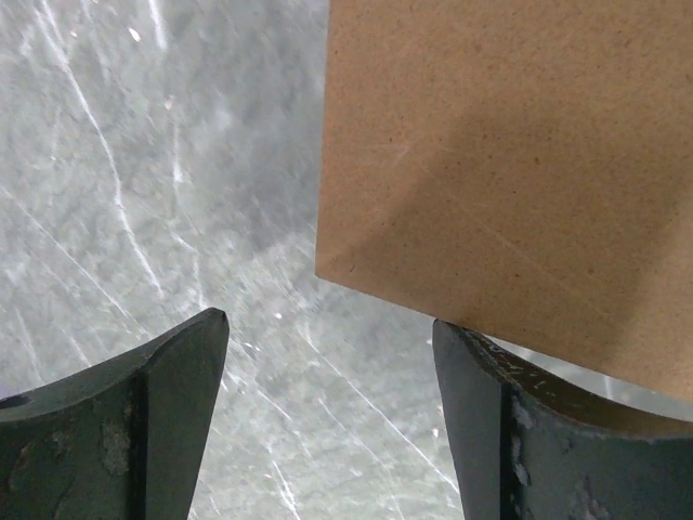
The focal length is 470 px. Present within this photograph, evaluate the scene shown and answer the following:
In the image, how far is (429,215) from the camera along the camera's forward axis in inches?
4.73

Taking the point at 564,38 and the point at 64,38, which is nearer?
the point at 564,38

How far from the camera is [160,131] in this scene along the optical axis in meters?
0.156

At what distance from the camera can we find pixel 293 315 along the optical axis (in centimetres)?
17.7

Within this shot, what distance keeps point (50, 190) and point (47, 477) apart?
0.170 metres

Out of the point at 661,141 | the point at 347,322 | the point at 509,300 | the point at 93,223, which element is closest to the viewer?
the point at 661,141

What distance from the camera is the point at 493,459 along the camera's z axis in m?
0.088

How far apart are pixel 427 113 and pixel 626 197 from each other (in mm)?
46

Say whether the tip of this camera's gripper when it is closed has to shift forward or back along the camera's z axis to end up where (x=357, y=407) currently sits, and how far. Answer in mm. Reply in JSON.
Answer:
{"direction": "forward", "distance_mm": 42}

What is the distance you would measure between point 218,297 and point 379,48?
4.68 inches

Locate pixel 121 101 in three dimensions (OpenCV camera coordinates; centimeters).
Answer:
(-7.5, -5.3, 15.6)

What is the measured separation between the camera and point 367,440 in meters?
0.199

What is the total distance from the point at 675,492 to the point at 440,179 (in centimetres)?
8.2

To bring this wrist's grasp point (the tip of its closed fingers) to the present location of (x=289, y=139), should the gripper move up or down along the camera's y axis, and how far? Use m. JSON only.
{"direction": "up", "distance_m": 0.054}

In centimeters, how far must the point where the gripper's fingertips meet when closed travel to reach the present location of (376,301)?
1.8

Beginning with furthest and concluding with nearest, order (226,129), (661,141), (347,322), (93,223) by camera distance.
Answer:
(93,223) > (347,322) > (226,129) > (661,141)

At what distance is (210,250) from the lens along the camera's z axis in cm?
17.6

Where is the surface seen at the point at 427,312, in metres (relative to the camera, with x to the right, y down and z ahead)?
(0.023, 0.015, 0.135)

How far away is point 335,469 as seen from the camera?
0.726 feet

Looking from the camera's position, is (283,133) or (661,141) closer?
(661,141)

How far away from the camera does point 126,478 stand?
8.2cm

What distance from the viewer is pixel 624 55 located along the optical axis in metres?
0.086

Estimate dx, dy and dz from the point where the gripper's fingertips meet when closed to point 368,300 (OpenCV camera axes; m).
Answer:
(0.013, -0.005, 0.010)

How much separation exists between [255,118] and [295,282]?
5.8 centimetres

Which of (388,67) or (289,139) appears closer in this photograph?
(388,67)

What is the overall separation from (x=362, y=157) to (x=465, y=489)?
85 mm

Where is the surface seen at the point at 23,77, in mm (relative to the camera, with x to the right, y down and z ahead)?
(-117, -66, 168)
